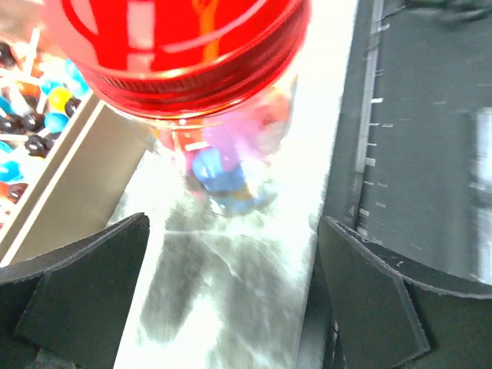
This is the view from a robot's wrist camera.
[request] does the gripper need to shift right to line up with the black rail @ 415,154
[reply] yes
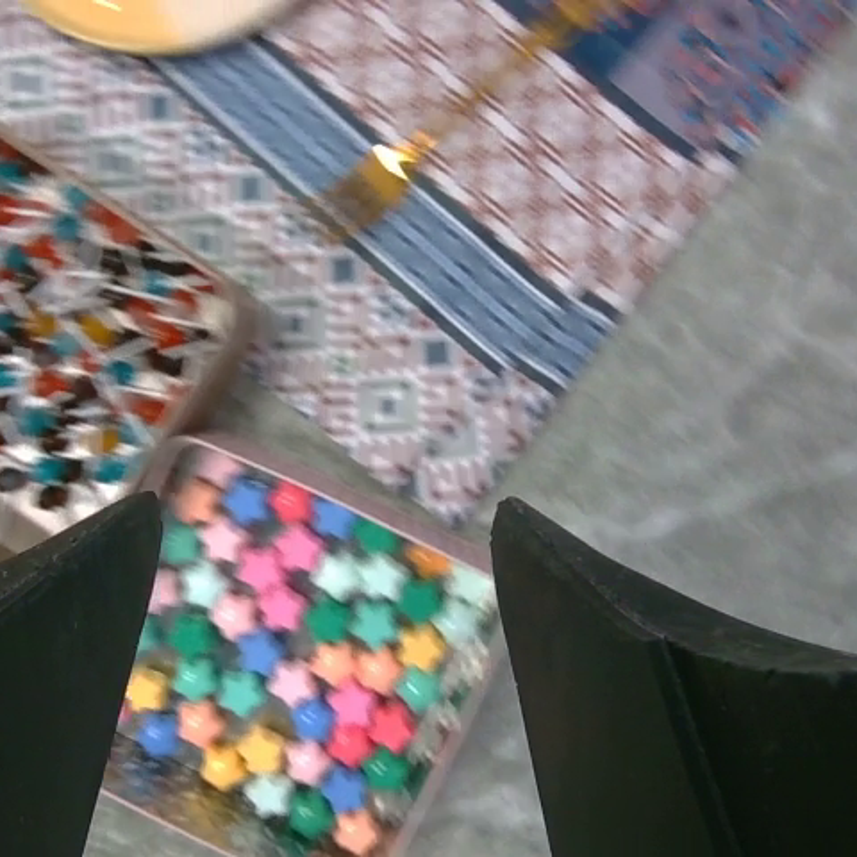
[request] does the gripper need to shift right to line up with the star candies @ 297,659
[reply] no
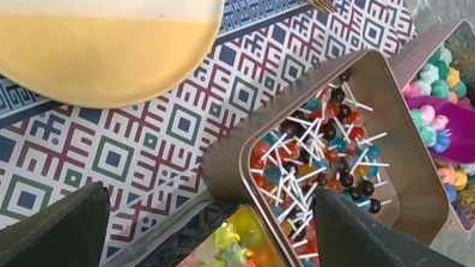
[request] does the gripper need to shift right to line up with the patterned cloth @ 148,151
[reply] no
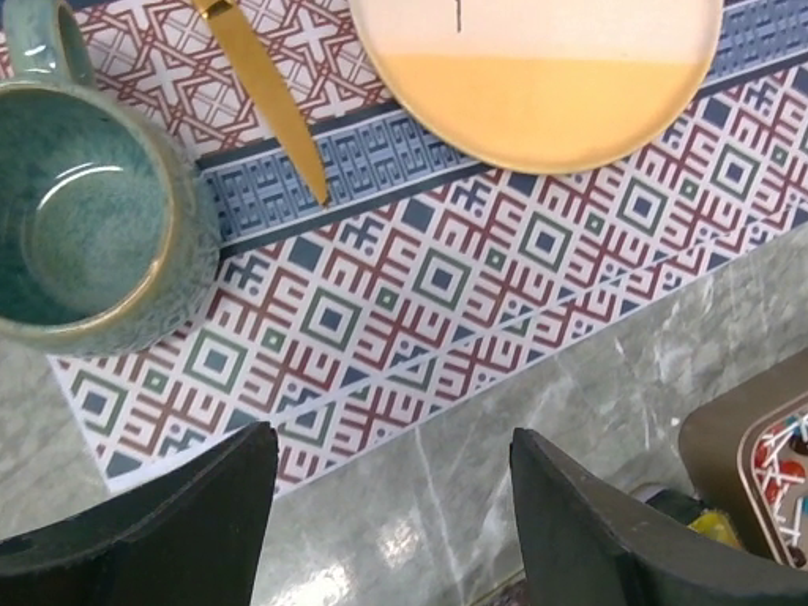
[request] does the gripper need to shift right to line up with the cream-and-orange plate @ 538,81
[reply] yes
